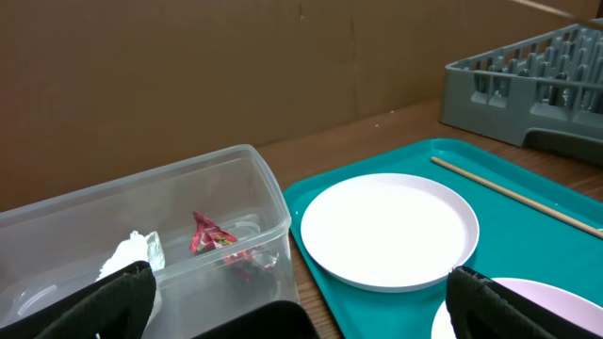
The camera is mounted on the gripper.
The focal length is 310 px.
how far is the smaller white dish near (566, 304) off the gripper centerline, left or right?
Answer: right by 173mm
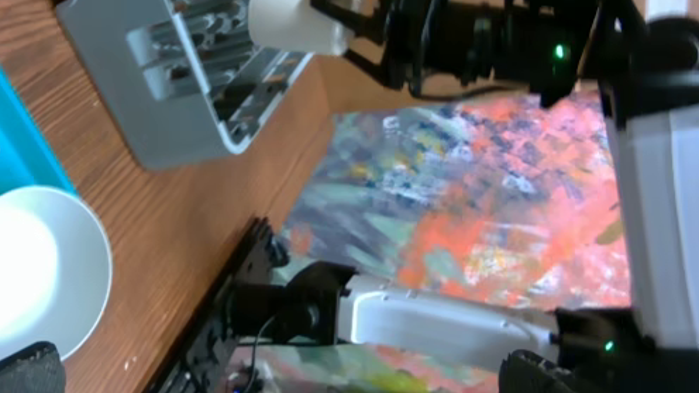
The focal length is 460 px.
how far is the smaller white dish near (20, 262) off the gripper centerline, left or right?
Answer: left by 189mm
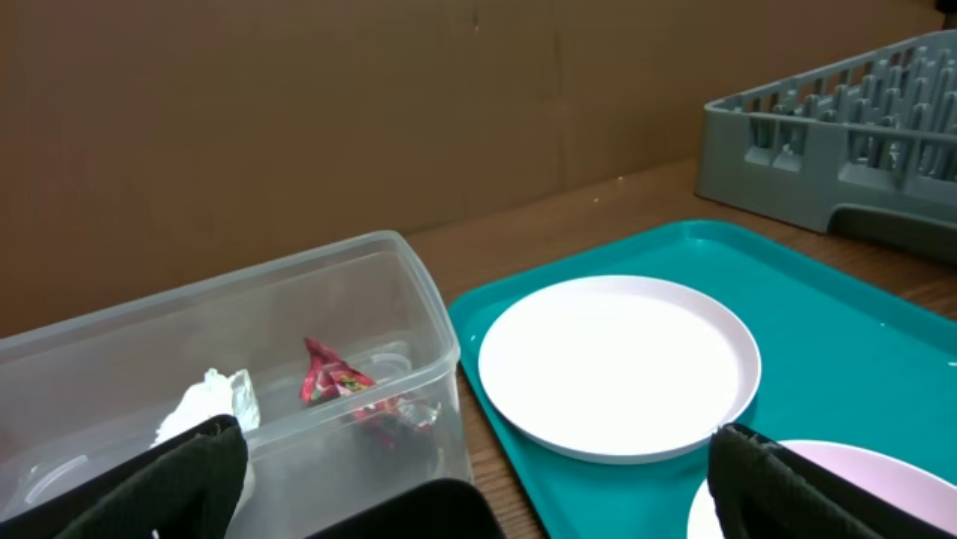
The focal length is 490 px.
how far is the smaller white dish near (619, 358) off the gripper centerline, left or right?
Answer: right by 101mm
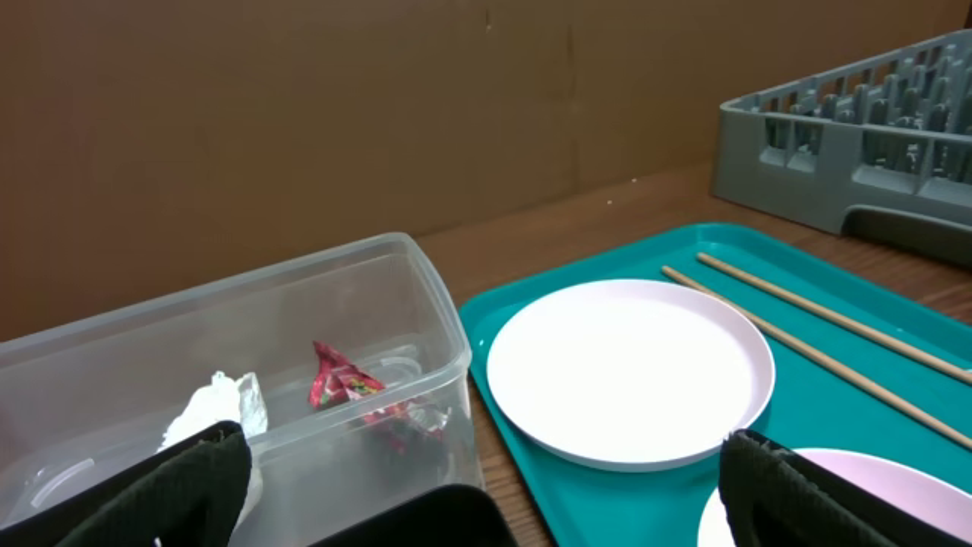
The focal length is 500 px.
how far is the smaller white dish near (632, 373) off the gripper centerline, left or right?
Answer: right by 101mm
